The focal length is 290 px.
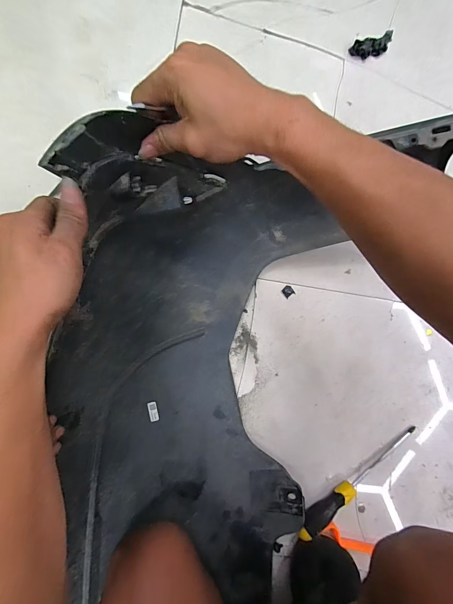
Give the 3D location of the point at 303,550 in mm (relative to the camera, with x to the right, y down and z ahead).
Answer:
(124, 400, 473)

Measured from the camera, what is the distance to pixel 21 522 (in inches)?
7.56

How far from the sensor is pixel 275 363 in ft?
1.596

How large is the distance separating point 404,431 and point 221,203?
477mm

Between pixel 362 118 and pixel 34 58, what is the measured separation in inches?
22.53

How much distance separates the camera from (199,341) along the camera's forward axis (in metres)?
0.467

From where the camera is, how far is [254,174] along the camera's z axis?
41.3 centimetres

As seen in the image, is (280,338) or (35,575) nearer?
(35,575)

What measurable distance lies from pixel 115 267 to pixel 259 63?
0.438m

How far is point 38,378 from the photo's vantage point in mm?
221

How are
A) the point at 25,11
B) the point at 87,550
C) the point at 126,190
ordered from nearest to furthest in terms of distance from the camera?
the point at 126,190
the point at 87,550
the point at 25,11

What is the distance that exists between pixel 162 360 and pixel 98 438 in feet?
0.458

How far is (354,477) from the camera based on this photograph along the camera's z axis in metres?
0.488

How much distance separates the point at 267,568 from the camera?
0.447 metres

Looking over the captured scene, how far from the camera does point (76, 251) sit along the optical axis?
23.0cm

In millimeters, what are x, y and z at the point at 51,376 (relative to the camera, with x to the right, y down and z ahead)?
(-209, 89, 350)

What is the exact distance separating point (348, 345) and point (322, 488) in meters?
0.236

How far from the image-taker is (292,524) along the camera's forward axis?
441 mm

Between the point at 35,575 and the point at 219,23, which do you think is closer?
the point at 35,575

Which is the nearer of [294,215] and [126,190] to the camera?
[126,190]

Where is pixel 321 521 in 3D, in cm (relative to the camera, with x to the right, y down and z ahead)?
(14.9, 34.3, 45.8)

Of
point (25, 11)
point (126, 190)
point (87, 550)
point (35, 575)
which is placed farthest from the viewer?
point (25, 11)

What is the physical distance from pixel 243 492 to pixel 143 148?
486mm
